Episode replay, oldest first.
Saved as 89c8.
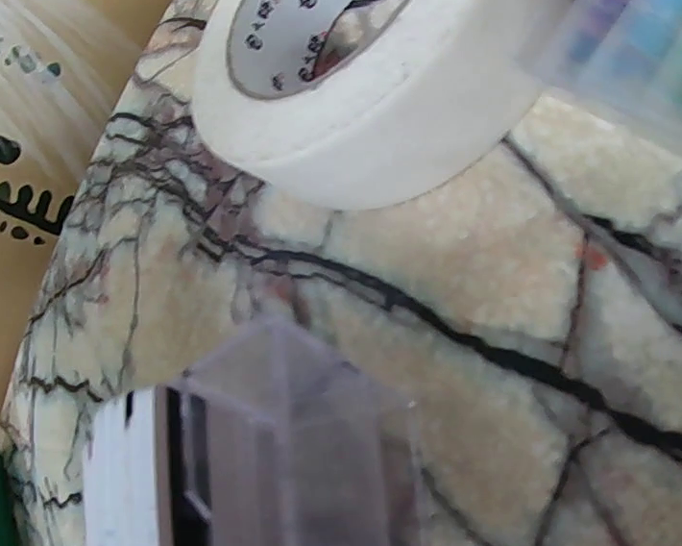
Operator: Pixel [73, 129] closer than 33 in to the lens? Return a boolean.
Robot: true
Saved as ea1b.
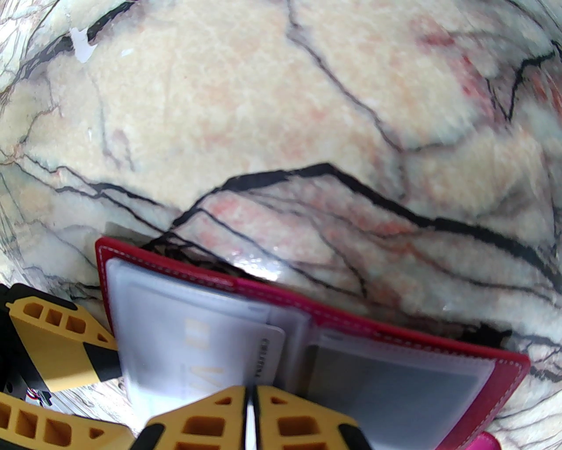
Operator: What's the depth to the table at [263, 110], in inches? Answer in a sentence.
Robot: In camera coordinates, the table at [263, 110] has a depth of 2.9 in.
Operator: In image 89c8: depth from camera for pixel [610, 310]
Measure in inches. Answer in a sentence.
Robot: The picture puts pixel [610, 310] at a depth of 4.9 in.
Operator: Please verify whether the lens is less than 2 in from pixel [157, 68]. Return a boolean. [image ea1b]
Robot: false
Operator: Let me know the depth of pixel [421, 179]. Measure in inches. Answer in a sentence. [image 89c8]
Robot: Judging by eye, pixel [421, 179] is 6.4 in from the camera.
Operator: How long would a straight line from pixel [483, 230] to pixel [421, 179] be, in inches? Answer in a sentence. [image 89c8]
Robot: Between pixel [483, 230] and pixel [421, 179], the distance is 0.9 in.
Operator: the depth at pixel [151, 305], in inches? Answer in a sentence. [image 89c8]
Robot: The picture puts pixel [151, 305] at a depth of 9.8 in.
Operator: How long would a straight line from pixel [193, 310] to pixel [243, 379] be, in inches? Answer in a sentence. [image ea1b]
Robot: Taking depth into account, pixel [193, 310] and pixel [243, 379] are 1.1 in apart.
